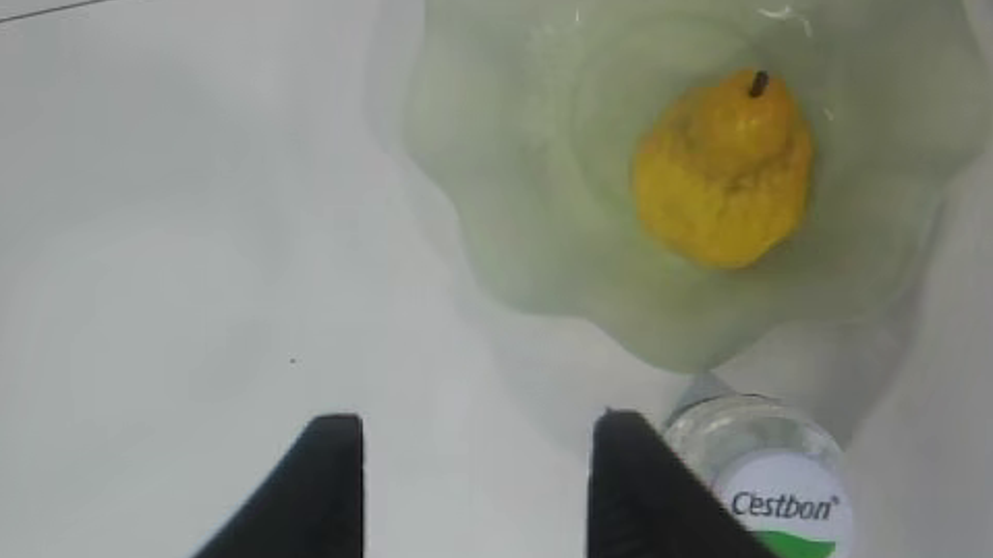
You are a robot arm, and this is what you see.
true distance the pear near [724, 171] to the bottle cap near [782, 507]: 6.0 in
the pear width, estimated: 2.8 in
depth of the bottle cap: 9.3 in
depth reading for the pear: 14.3 in
